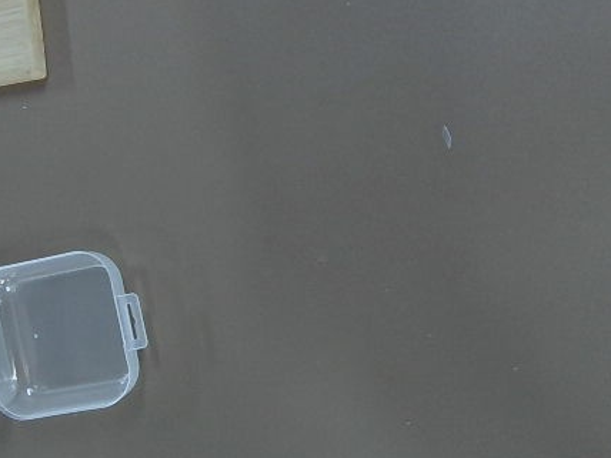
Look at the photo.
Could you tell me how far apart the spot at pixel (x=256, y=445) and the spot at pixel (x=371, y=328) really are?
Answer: Roughly 109 mm in a straight line.
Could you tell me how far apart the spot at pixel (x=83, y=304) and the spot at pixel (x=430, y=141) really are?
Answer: Roughly 251 mm in a straight line.
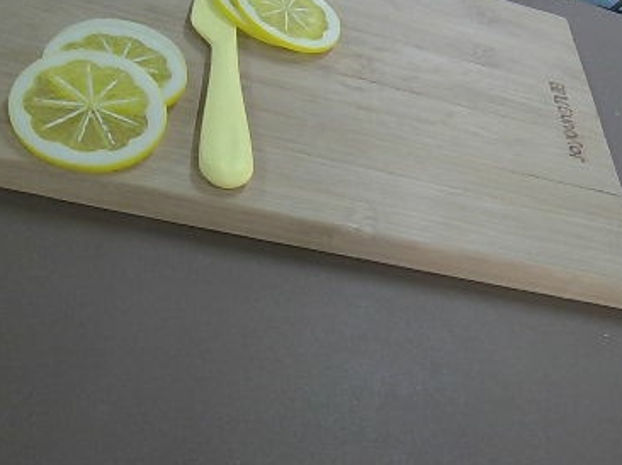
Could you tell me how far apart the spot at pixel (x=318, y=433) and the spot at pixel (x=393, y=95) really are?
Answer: Roughly 191 mm in a straight line.
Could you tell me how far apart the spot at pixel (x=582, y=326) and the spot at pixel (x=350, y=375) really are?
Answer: Roughly 118 mm in a straight line.
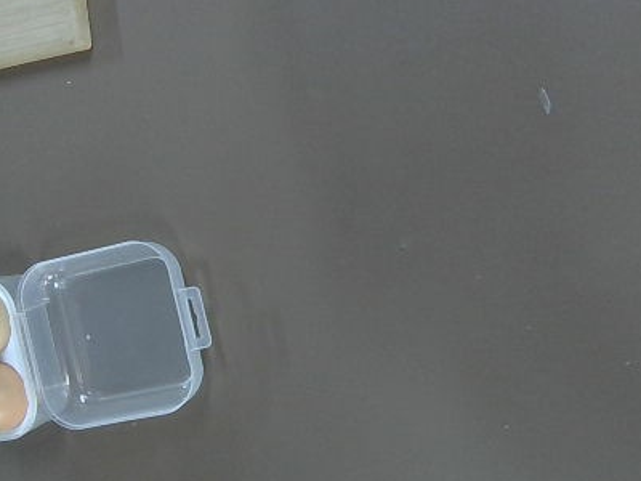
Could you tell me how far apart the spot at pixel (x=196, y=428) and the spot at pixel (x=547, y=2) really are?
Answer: Roughly 310 mm in a straight line.
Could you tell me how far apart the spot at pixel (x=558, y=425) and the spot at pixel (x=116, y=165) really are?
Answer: Roughly 295 mm in a straight line.
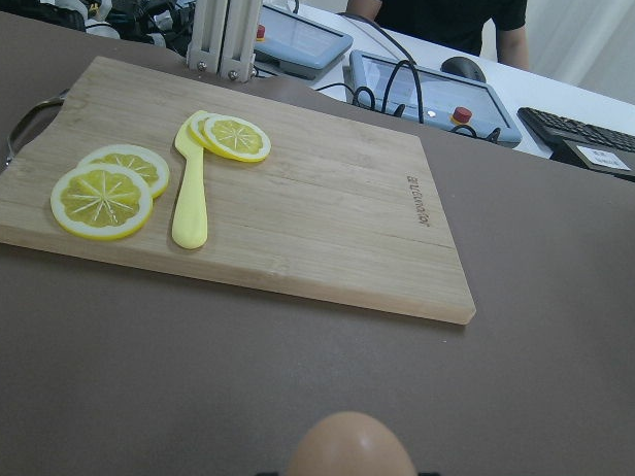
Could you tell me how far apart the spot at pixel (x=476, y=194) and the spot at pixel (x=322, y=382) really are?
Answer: Roughly 294 mm in a straight line.
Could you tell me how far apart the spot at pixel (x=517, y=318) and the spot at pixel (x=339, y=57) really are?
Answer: Roughly 661 mm in a straight line.
